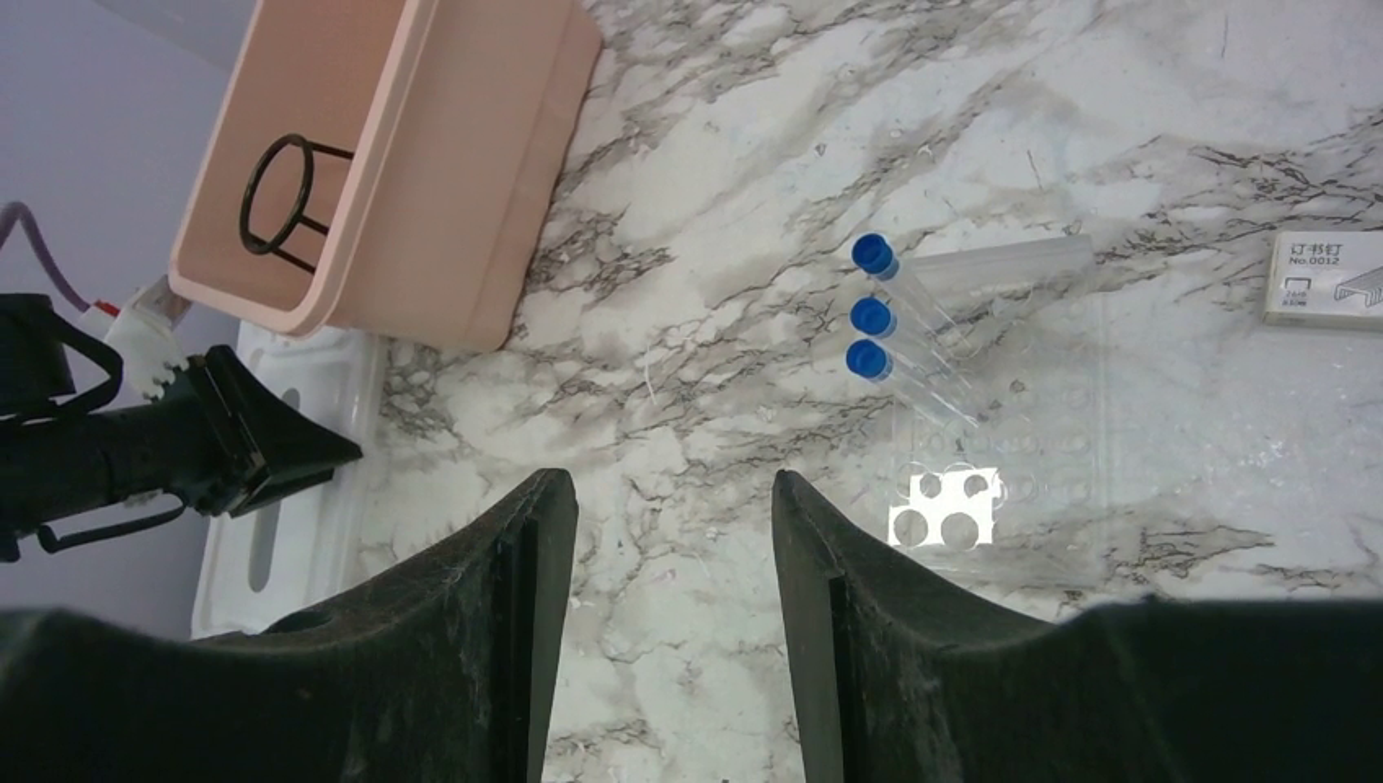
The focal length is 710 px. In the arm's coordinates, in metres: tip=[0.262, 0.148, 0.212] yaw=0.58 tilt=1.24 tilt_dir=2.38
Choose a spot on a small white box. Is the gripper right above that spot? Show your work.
Small white box: at (1328, 261)
Where the gripper would land: (939, 548)
Offset right in the image ≈ 0.147 m
Offset up in the image ≈ 0.086 m
Image right, in the arm's axes = (cos(yaw), sin(yaw)) = (cos(0.58), sin(0.58)) = (0.836, 0.548)
Image up, in the arm's axes = (-sin(yaw), cos(yaw)) = (-0.548, 0.836)
Move = offset right × image right + offset up × image up = 0.147 × (0.836, 0.548) + 0.086 × (-0.548, 0.836) = (0.076, 0.152) m
Goal = tip + move = (0.262, 0.148) + (0.076, 0.152) = (0.338, 0.300) m
Distance to move = √(0.076² + 0.152²) = 0.170 m
Lined up (within 0.02 m)? 0.170 ≥ 0.02, so no
